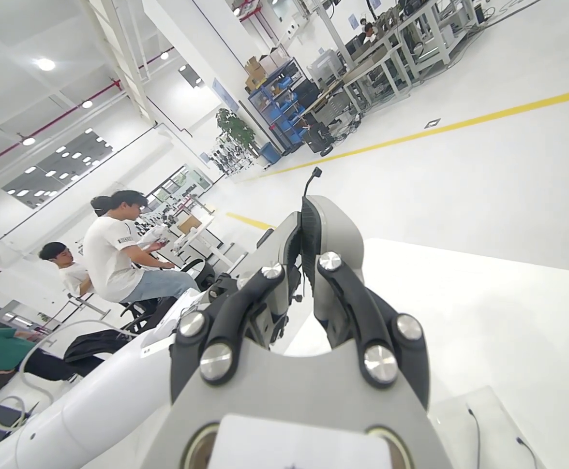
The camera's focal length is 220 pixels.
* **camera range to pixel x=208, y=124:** 6.25 m
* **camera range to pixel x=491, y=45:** 2.11 m
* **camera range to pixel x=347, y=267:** 0.08 m
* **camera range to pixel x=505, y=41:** 1.96 m
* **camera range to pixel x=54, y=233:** 5.36 m
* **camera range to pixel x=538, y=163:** 1.04 m
